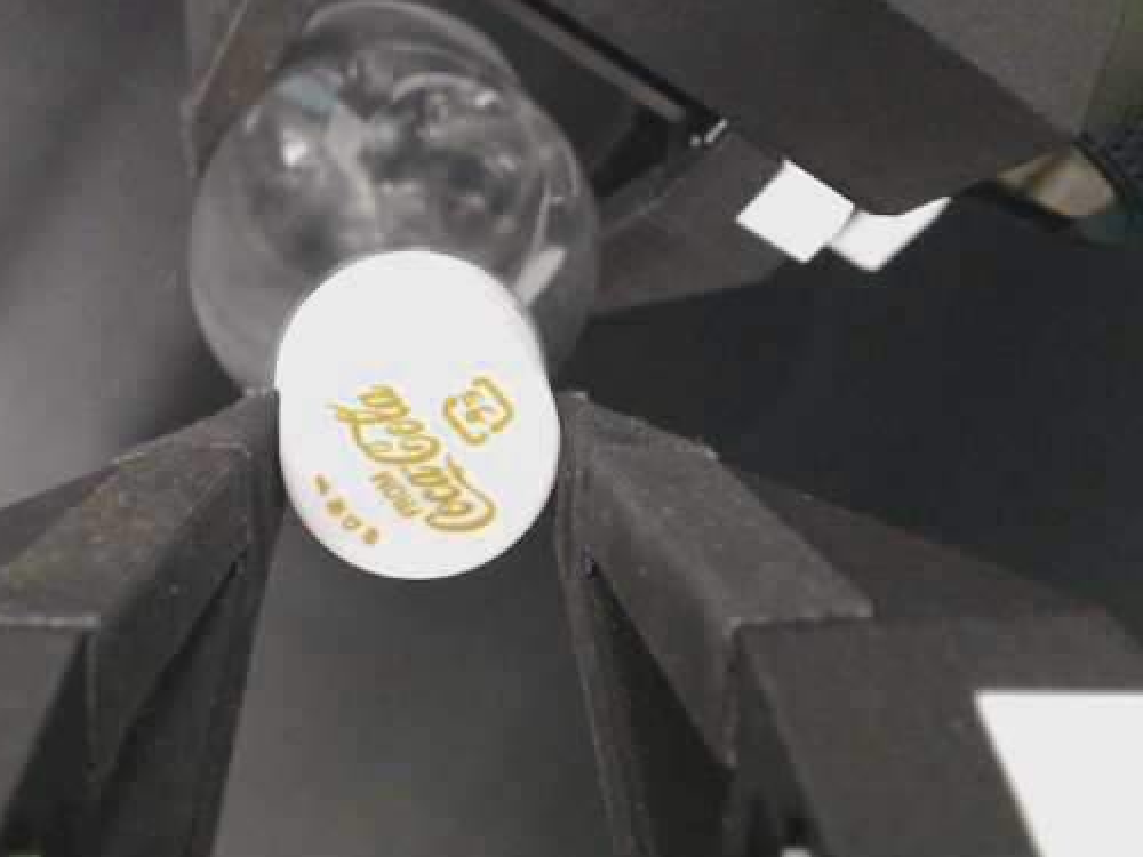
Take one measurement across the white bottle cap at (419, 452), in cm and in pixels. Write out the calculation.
Actual span ≈ 3.8 cm
Edges: (400, 253), (432, 576)
Apparent span = sqrt((432 - 400)^2 + (576 - 253)^2) = 325 px
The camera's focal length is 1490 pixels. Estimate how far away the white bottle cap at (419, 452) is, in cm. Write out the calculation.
Depth = focal length * actual span / apparent span = 1490 * 3.8 / 325 = 17.4 cm
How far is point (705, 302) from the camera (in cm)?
36.7
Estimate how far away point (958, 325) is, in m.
0.37
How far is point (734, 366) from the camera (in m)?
0.37
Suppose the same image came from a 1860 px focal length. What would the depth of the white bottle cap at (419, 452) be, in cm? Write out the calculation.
Depth = focal length * actual span / apparent span = 1860 * 3.8 / 325 = 21.7 cm
